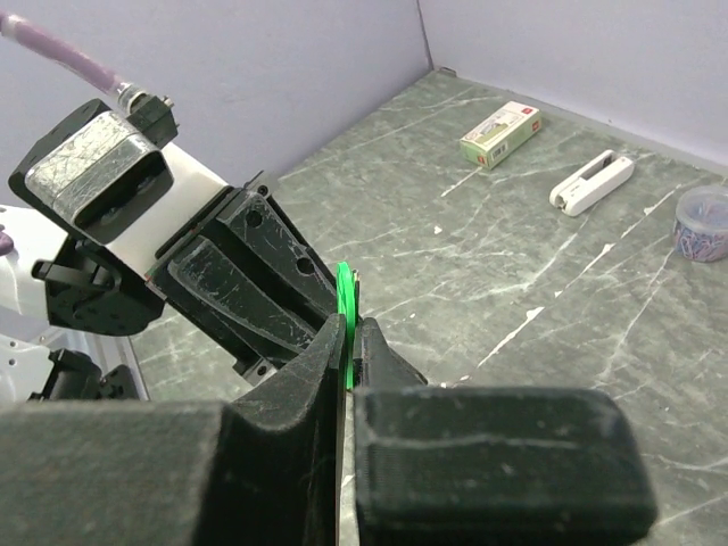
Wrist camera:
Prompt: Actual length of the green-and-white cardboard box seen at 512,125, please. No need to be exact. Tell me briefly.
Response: Best guess, 12 cm.

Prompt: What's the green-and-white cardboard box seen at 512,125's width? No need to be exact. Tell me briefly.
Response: Somewhere near 6 cm.

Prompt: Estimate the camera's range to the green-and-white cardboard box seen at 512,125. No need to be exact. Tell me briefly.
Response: I'd say 64 cm.

